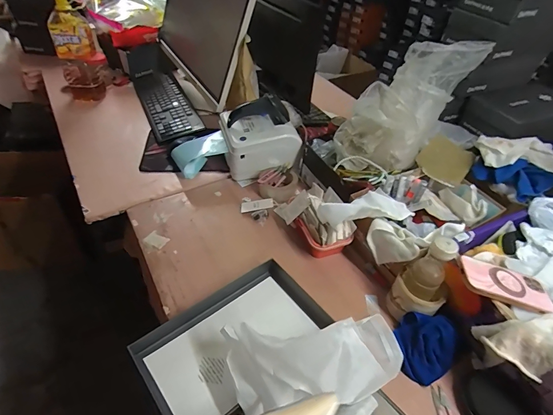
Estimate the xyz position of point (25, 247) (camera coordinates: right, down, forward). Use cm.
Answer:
(-95.9, 15.2, 128.3)

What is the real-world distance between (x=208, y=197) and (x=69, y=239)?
2.485 feet

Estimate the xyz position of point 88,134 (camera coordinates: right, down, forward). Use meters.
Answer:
(-0.618, -0.239, 1.101)

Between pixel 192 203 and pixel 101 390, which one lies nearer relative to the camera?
pixel 192 203

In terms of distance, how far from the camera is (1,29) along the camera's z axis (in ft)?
4.711

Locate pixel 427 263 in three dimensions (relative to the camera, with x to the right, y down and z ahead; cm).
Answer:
(26.7, 9.9, 59.5)

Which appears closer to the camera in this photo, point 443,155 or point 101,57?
point 443,155

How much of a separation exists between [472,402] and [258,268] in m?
0.413

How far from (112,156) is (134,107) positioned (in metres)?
0.177

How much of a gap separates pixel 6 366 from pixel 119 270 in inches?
18.34

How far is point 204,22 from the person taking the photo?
1258mm

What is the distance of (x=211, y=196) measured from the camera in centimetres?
86.7

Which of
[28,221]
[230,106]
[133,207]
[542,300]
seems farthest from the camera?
[28,221]

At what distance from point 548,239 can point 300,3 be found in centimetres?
90.2

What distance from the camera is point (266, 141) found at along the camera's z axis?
854 millimetres

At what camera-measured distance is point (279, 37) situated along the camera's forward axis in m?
1.164

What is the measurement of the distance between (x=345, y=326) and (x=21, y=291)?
54.13 inches

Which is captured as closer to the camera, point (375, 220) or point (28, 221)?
point (375, 220)

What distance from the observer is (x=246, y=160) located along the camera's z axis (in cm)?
87.0

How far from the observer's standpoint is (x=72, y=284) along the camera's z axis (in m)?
1.299

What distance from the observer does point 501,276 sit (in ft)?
1.775

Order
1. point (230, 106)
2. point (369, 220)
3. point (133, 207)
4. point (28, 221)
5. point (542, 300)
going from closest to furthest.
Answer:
point (542, 300), point (369, 220), point (133, 207), point (230, 106), point (28, 221)

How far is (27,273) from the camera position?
128.9 cm
